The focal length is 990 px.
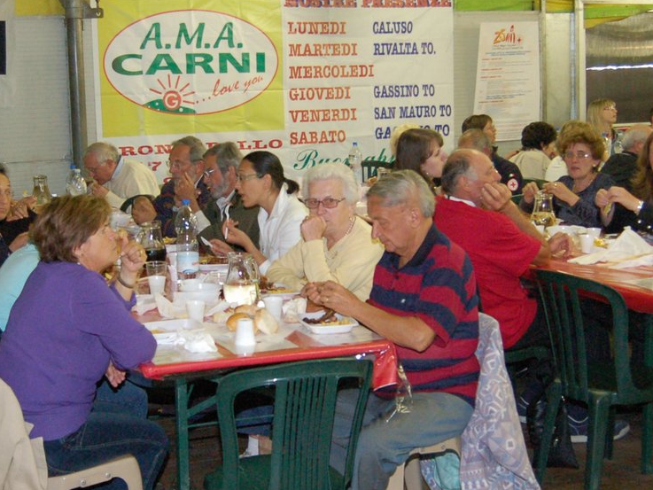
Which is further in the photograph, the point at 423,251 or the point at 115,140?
the point at 115,140

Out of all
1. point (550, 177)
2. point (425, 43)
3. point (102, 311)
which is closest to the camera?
point (102, 311)

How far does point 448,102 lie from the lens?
10.8 meters

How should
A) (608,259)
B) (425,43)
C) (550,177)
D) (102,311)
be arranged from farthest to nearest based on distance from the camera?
(425,43), (550,177), (608,259), (102,311)

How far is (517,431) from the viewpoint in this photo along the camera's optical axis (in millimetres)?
3856

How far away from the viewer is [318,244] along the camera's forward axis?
4.61m

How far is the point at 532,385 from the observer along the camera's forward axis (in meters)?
4.87

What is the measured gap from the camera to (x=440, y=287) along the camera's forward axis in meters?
3.73

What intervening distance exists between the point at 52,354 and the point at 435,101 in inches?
312

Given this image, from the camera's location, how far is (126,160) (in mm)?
8196

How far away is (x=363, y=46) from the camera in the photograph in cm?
1039

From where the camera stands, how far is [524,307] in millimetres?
4782

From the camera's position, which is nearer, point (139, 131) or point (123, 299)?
point (123, 299)

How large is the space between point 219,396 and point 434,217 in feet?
5.80

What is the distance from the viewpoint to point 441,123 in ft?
35.6

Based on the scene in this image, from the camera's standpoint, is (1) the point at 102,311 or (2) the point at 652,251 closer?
(1) the point at 102,311

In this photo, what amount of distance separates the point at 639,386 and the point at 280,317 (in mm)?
1645

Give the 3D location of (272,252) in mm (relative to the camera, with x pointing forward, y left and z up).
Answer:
(5482, 303, -39)

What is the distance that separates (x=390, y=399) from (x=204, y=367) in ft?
2.70

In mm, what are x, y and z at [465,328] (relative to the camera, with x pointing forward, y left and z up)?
(3797, -528, -317)

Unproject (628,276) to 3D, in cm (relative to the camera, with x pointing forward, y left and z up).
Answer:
(491, -148, -15)

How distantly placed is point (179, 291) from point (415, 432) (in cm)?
129

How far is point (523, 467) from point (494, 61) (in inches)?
311
